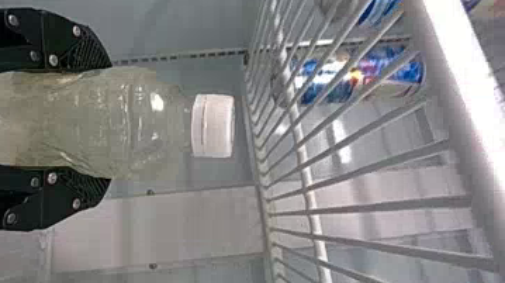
Operator: Tell me the actual length of the white cap @ (x=213, y=124). Answer in centimetres. Leave out the unit.
Robot: 2.9
Operator: How much distance separates the camera from the white cap @ (x=213, y=124) in centimetres? Leave out the unit.
Robot: 13.8
Operator: Set the gripper width for the white cap @ (x=213, y=124): how wide is it in centimetres? Leave out the unit.
Robot: 1.9
